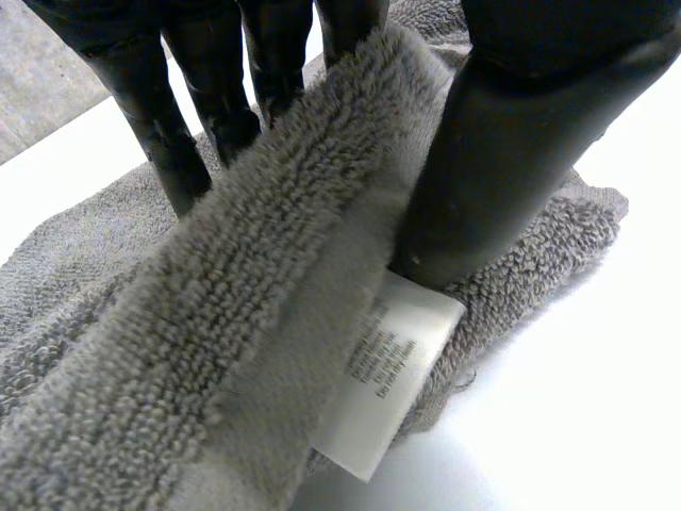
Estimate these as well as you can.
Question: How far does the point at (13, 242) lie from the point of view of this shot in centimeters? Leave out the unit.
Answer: 43.5

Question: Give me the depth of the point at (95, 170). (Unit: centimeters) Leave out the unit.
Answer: 50.4

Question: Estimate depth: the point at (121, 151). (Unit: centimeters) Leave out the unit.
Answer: 52.3

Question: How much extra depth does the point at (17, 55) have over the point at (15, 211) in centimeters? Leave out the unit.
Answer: 9.1

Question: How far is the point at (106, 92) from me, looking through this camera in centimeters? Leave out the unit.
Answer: 66.1

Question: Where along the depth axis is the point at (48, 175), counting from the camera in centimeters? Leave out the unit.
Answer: 52.5

